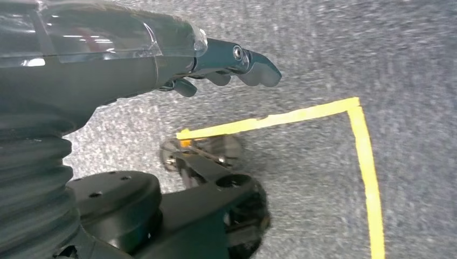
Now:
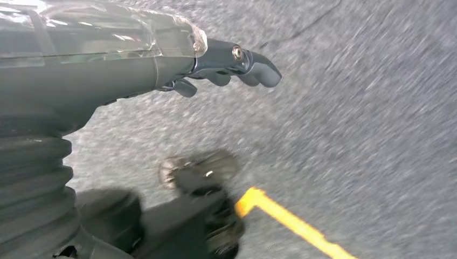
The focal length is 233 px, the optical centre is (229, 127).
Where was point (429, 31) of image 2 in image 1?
out of view
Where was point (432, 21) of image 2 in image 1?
out of view
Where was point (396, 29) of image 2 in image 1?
out of view
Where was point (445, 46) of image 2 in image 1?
out of view
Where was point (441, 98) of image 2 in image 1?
out of view
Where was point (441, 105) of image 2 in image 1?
out of view
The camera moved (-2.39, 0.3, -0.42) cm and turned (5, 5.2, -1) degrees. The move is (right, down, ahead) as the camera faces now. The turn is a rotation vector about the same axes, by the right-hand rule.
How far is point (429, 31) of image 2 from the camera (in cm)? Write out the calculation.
In image 1: out of view, so can't triangulate
Depth ≈ 52.5 cm
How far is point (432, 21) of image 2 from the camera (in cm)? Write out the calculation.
In image 1: out of view, so can't triangulate
Depth ≈ 52.4 cm
